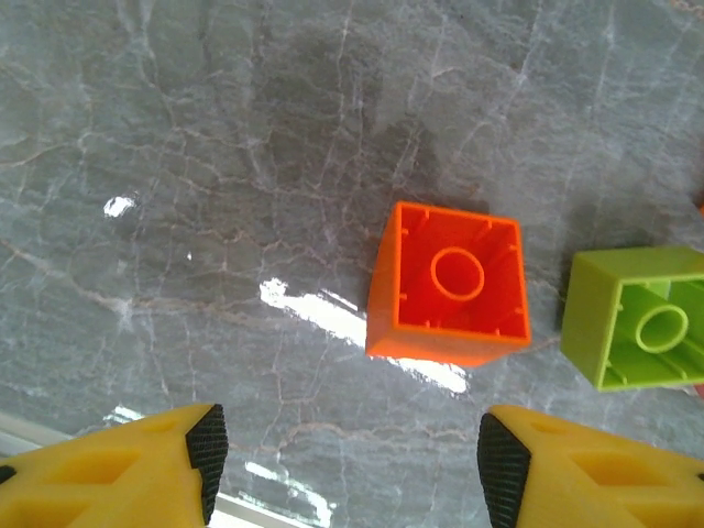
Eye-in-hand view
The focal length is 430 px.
If the upturned orange square brick near (449, 284) is pushed straight away from the green square brick near (638, 317), which way does the upturned orange square brick near (449, 284) slide in the image, left or right? Answer in JSON.
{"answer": "left"}

Sorting the upturned orange square brick near (449, 284) and the green square brick near (638, 317) by pixel x in ascending order, which comes first, the green square brick near (638, 317) or the upturned orange square brick near (449, 284)? Answer in JSON.
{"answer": "the upturned orange square brick"}

